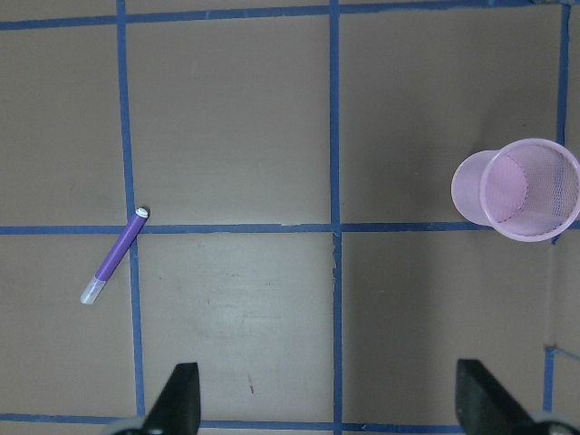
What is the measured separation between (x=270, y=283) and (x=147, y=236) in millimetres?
155

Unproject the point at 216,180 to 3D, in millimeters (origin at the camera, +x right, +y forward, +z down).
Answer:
(-88, 483, -44)

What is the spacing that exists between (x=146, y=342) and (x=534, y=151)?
0.469m

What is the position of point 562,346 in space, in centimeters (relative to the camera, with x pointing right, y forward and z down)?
(30.6, 47.5, 14.5)

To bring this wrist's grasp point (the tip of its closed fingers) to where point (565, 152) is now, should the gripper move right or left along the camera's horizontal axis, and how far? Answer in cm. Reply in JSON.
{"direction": "right", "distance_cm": 22.2}

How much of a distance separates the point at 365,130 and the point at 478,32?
158 mm

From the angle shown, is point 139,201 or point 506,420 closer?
point 506,420

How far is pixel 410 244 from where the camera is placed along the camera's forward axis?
18.71 inches

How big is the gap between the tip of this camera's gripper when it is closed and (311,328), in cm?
33.9

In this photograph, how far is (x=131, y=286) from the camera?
502 millimetres

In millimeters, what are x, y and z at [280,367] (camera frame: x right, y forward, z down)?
(-14, 499, 176)

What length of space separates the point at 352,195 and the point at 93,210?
0.995 feet

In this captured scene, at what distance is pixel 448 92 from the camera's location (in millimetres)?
458

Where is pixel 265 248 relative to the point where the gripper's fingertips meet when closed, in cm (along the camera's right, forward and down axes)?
(-4.4, 32.7, -2.3)

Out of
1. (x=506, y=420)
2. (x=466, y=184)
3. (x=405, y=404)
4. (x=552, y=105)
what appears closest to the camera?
(x=506, y=420)

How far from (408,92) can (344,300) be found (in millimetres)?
243

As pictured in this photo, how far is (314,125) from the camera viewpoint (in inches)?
18.52

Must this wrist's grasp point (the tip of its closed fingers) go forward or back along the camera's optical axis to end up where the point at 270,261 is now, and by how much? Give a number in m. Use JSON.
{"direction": "forward", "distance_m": 0.328}

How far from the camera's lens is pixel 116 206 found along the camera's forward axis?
0.494 metres

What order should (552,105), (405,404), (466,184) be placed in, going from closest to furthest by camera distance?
(466,184)
(552,105)
(405,404)

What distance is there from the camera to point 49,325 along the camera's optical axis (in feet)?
1.685

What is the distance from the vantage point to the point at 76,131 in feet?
1.605

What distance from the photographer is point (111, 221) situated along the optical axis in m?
0.496

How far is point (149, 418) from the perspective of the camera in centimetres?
11.2

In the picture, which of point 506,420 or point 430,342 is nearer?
point 506,420

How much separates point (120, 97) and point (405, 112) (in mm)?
323

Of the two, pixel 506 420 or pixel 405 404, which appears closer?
pixel 506 420
